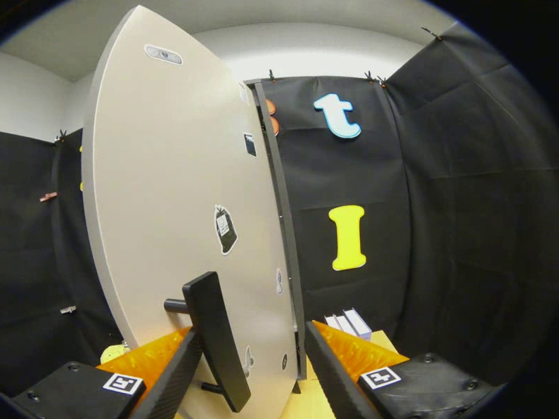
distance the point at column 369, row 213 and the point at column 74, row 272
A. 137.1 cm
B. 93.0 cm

A. 137.1 cm

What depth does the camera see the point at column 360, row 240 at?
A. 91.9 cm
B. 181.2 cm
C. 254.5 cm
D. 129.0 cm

A. 91.9 cm

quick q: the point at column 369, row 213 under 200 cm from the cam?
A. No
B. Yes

B. Yes

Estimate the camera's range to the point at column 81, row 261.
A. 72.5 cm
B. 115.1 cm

A. 72.5 cm

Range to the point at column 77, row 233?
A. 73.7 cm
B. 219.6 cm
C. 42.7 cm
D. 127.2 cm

A. 73.7 cm

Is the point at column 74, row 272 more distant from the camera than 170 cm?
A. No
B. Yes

A. No

